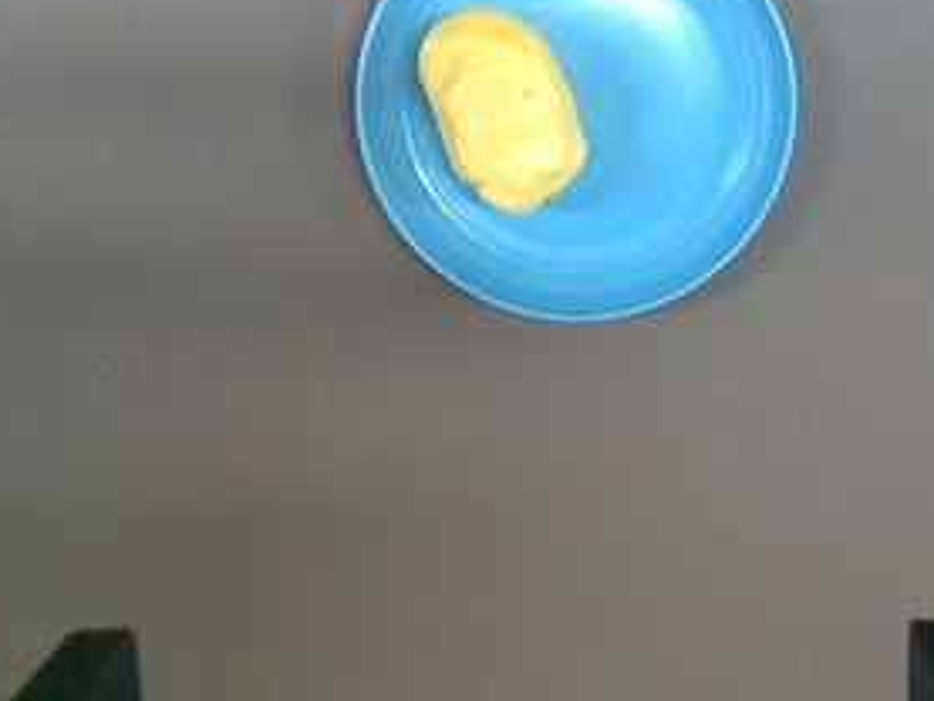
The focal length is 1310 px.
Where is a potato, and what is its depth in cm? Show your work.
Location: (497, 109)
Endpoints: (456, 15), (548, 199)
Size in pixels = sqrt((548 - 456)^2 + (199 - 15)^2) = 206 px
Actual size ≈ 8.8 cm
Distance from the camera = focal length * actual size / size in pixels = 1310 * 8.8 / 206 = 56.0 cm
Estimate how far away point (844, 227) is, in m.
0.609
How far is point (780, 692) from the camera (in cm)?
64.9
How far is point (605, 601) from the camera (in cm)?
64.4
